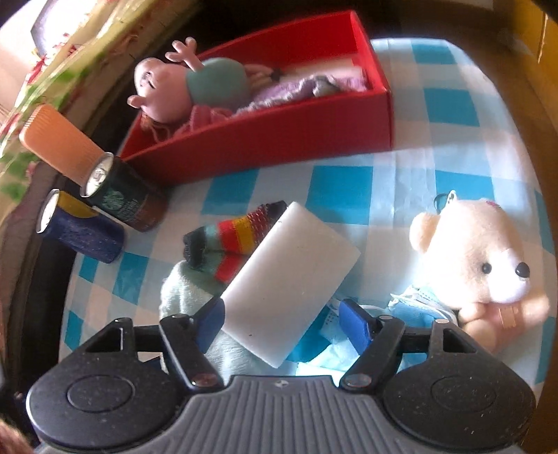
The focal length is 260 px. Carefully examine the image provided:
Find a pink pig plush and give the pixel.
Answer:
[167,90]

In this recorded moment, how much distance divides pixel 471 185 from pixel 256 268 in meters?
0.184

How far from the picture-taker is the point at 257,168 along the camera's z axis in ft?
0.829

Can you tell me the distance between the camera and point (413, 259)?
0.173 m

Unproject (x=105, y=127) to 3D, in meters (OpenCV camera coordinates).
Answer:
(-0.357, -0.235, 0.402)

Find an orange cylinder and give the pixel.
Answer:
[59, 146]

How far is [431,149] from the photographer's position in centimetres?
19.2

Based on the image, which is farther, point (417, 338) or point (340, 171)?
point (340, 171)

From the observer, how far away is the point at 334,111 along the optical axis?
17.2 centimetres

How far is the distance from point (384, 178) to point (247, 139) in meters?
0.120

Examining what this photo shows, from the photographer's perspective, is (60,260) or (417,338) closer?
(417,338)

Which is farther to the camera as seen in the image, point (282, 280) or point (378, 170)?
point (378, 170)

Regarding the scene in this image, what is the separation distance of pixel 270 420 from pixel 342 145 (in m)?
0.211

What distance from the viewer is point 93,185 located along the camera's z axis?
8.11 inches

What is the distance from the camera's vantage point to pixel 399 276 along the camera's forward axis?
0.568ft

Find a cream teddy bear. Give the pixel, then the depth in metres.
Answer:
[477, 255], 0.113 metres

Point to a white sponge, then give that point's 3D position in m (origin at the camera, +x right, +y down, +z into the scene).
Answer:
(289, 276), at (0.005, 0.020, 0.159)

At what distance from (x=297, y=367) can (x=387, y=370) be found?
12.6 centimetres

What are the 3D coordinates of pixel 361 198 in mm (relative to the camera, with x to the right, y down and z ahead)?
(65, -37, 204)

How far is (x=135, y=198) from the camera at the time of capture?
23.6cm

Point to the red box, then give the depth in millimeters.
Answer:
[279, 139], 208 millimeters

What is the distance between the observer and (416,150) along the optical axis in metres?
0.197
